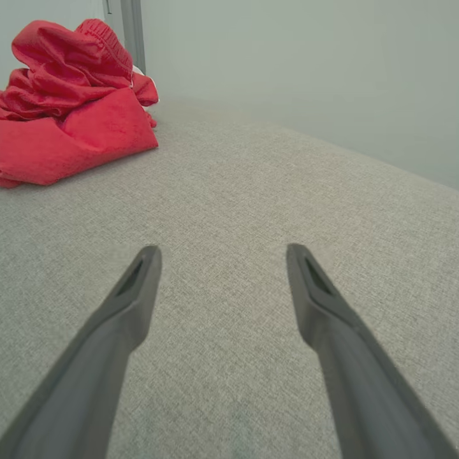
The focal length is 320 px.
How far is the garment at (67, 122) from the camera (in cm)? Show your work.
Physical span ≈ 14.0 cm
Edges: (64, 26), (69, 176)
Span in the image = √((69 - 64)² + (176 - 26)²) = 150 px
Distance = focal length × physical span / span in the image = 320 × 14.0 / 150 = 29.9 cm
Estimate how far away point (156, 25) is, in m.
0.900
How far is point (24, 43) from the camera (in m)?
0.311
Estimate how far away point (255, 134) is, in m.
0.425
